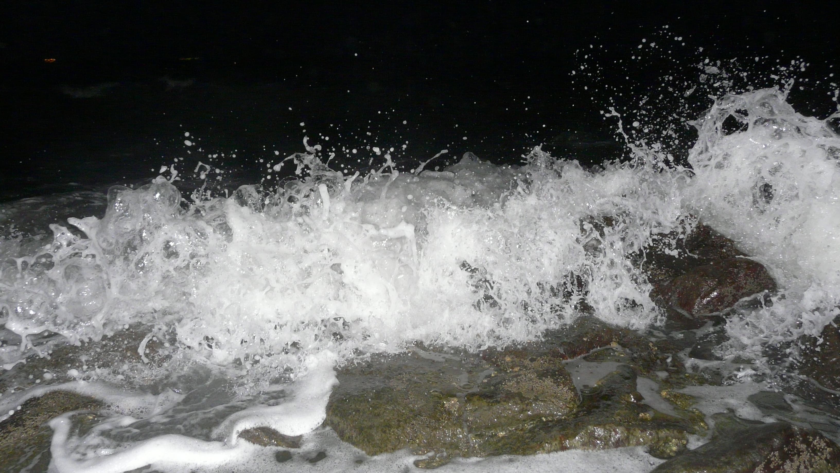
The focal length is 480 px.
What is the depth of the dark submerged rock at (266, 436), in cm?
236.9
